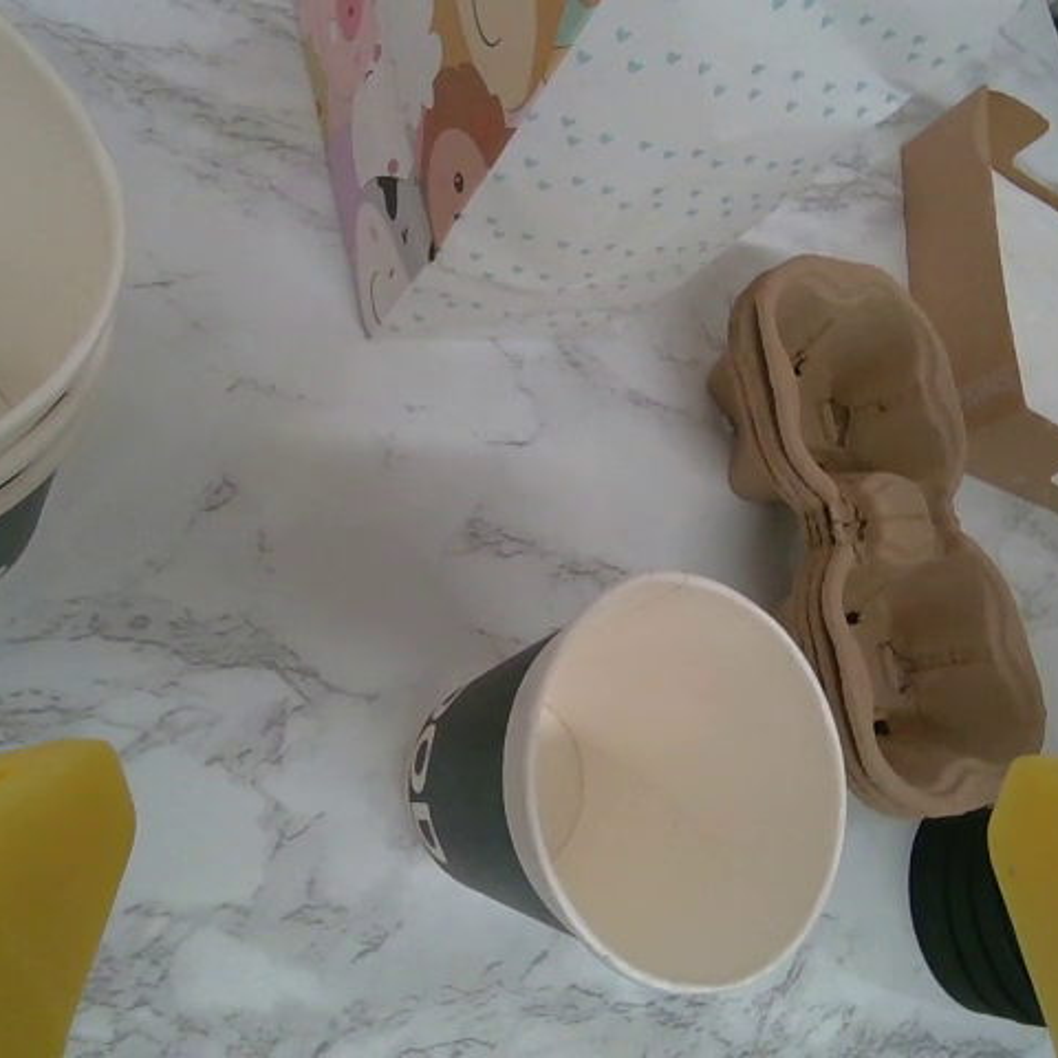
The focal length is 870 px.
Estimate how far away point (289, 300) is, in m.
0.29
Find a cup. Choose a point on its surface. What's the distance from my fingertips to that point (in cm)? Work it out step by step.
Where the fingertips would meet: at (563, 794), depth ≈ 9.5 cm
Cup: at (629, 783), depth ≈ 26.4 cm
Ahead = object depth - fingertip depth = 26.4 - 9.5 = 16.9 cm
Right of the fingertips ≈ 2.2 cm
Down from the fingertips ≈ 4.9 cm
Total distance = √(ahead² + right² + down²) = √(16.9² + 2.2² + 4.9²) = 17.7 cm
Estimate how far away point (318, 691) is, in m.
0.26
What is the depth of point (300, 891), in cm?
24.3
